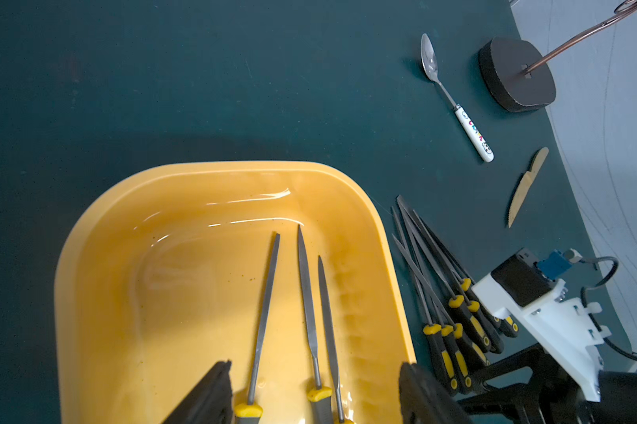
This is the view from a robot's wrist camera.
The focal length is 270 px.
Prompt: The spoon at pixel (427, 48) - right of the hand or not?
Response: yes

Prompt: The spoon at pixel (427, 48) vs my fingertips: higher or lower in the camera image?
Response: The spoon at pixel (427, 48) is higher in the camera image.

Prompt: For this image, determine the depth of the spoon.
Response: 13.5 in.

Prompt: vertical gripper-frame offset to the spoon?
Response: A correction of 5.1 in up.

